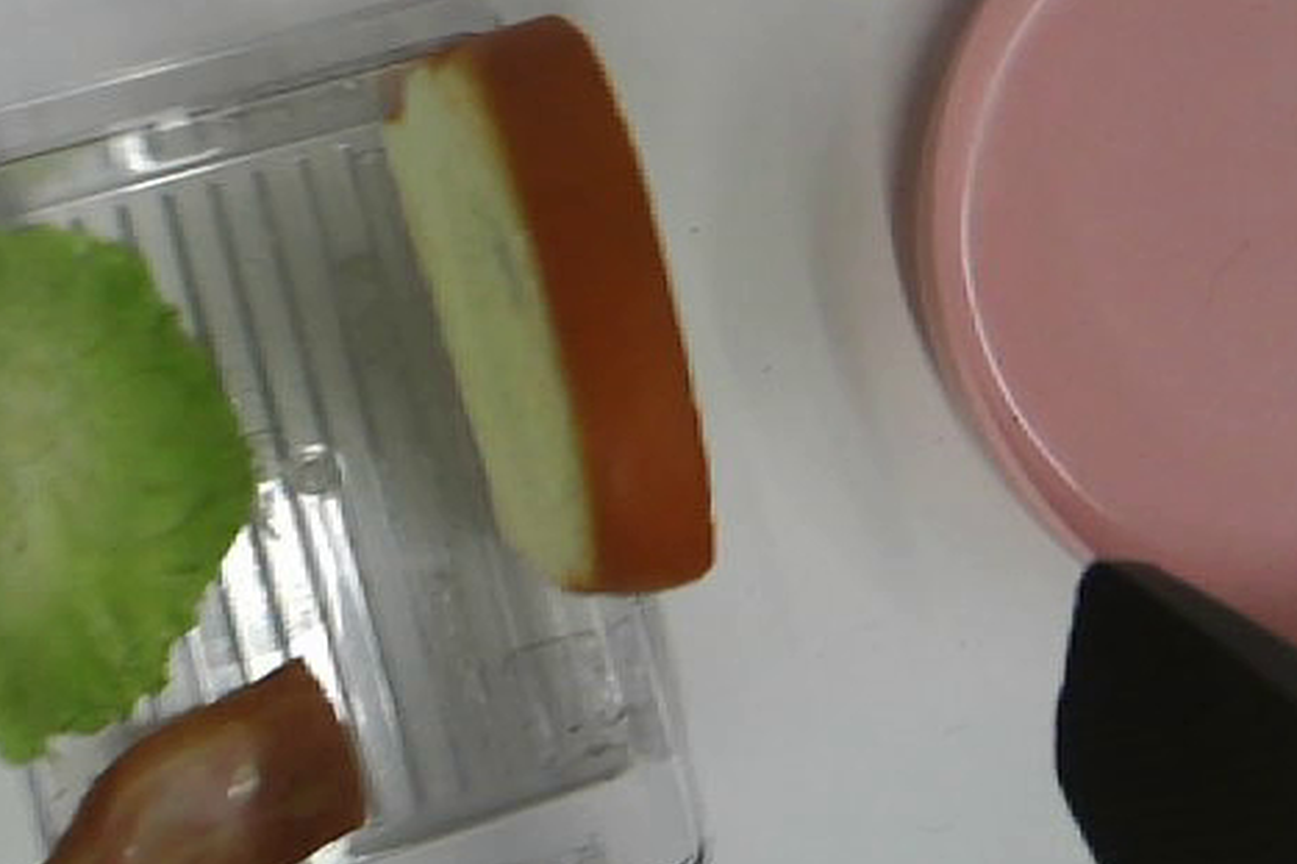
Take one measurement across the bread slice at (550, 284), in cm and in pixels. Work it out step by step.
Real size ≈ 9.5 cm
Opposite edges: (477, 36), (640, 590)
Apparent size = √((640 − 477)² + (590 − 36)²) = 577 px
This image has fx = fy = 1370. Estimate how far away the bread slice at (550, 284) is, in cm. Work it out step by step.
Distance from the camera = focal length × real size / apparent size = 1370 × 9.5 / 577 = 22.6 cm
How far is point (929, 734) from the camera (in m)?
0.345
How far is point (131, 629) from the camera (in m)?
0.307
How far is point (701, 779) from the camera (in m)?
0.340
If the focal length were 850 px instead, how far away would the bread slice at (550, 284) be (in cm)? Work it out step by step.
Distance from the camera = focal length × real size / apparent size = 850 × 9.5 / 577 = 14.0 cm
